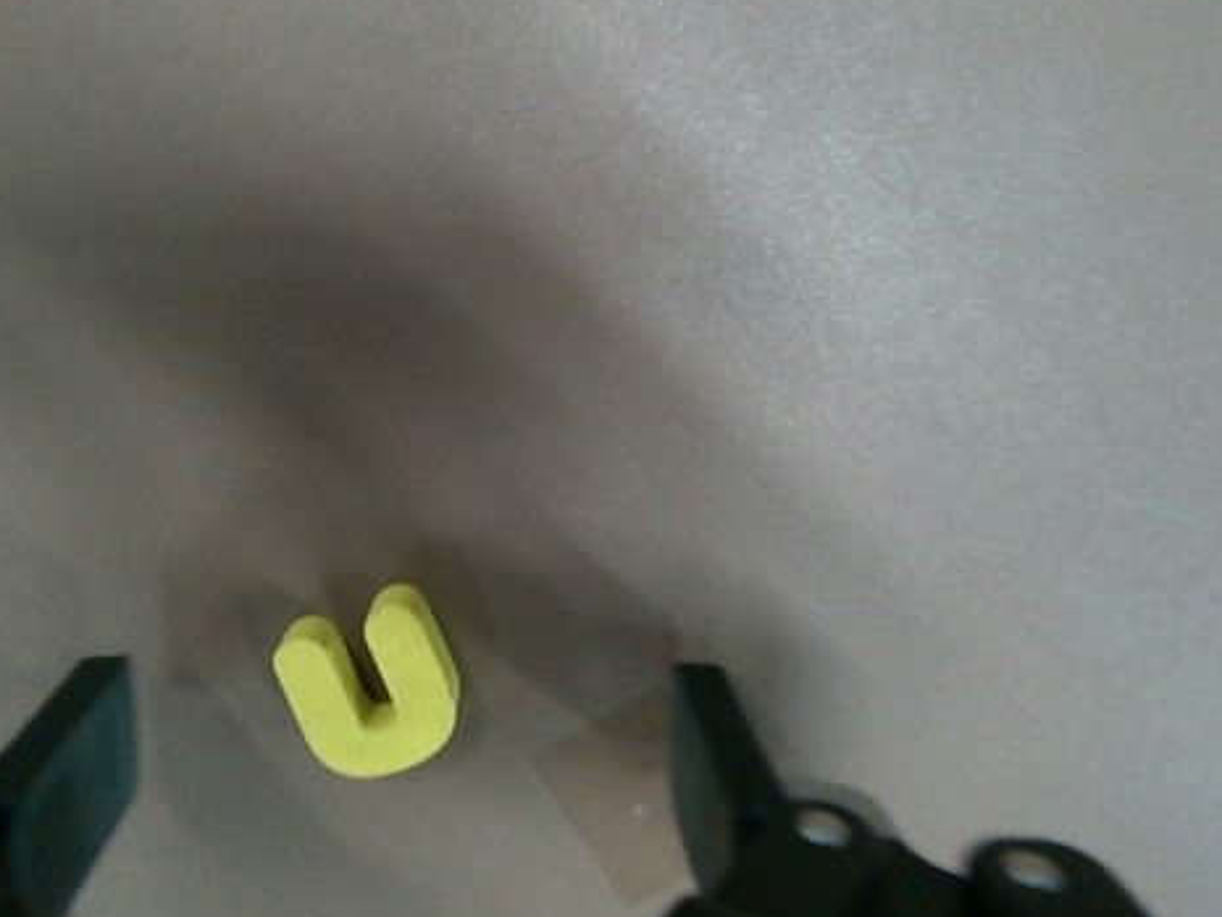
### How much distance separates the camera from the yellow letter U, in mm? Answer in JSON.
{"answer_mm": 148}

